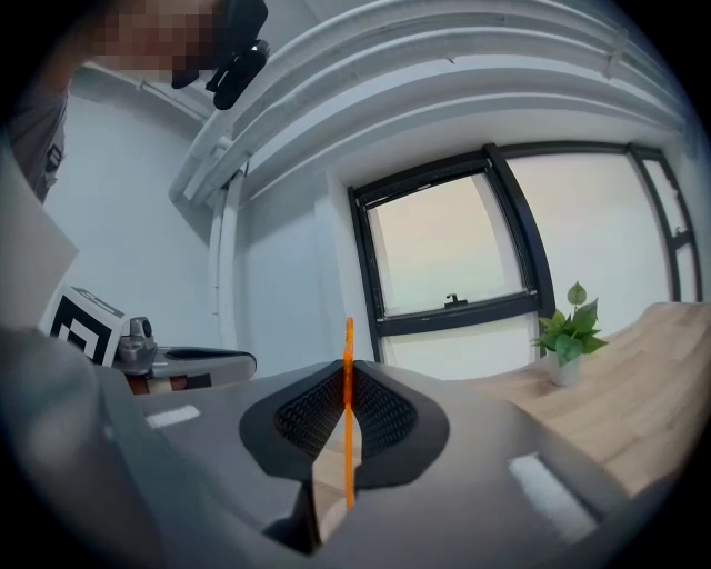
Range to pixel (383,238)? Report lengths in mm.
956 millimeters

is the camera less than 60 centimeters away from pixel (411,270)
no

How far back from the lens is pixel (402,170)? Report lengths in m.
0.888 meters

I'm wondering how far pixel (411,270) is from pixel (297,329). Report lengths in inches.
26.1 inches

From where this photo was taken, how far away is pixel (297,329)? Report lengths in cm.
77.9 centimeters

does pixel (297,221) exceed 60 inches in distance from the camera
no

